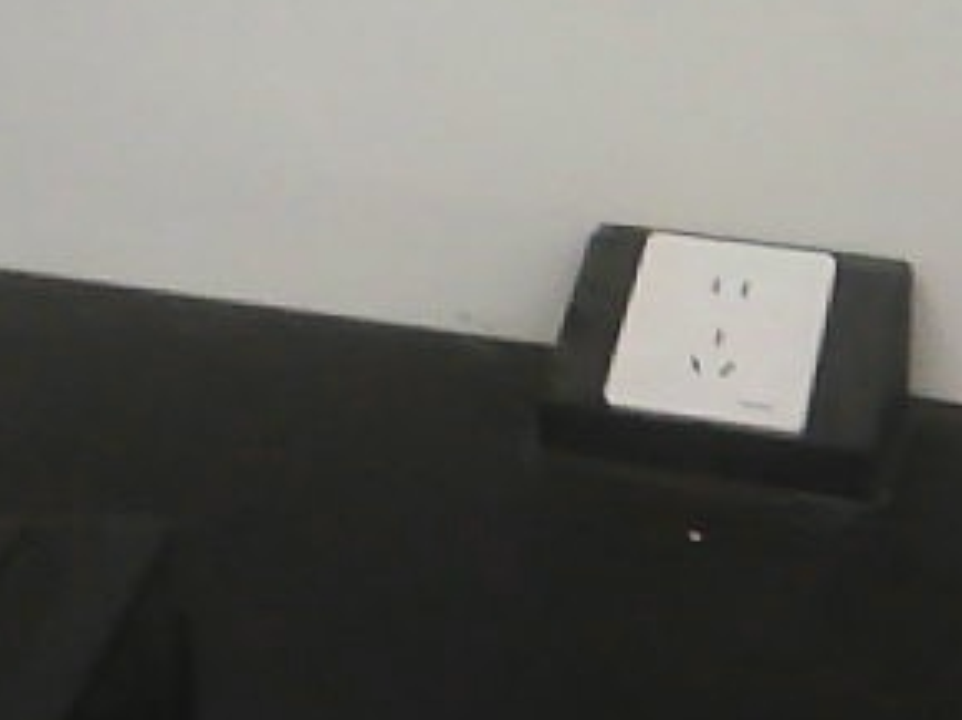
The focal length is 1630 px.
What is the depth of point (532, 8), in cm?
73.0
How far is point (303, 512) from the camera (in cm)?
66.1
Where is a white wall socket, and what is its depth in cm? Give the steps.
Pixel: (728, 316)
Edge pixels: (626, 315), (822, 346)
Span in pixels = √((822 − 626)² + (346 − 315)²) = 198 px
Real span ≈ 8.7 cm
Distance = focal length × real span / span in pixels = 1630 × 8.7 / 198 = 71.6 cm
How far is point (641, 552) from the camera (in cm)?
63.6
